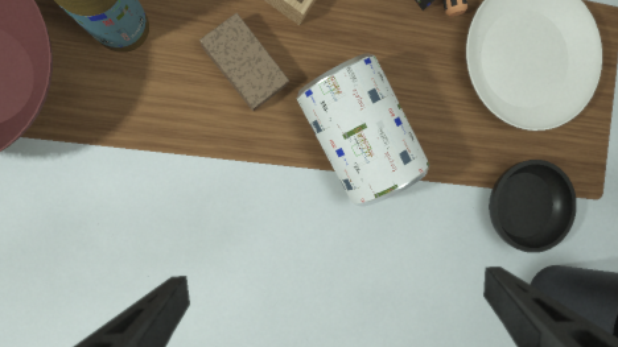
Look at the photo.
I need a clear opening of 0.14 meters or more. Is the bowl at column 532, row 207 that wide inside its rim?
no
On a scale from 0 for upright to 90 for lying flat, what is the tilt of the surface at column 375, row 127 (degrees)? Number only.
89
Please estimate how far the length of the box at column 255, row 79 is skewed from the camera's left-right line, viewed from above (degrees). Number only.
51
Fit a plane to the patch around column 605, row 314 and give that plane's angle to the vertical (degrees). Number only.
6
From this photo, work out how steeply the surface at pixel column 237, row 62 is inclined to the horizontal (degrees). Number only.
0
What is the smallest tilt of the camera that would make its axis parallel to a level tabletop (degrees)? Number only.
81
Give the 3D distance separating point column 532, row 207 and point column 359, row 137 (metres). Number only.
0.22
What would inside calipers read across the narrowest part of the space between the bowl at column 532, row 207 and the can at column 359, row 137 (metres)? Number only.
0.08
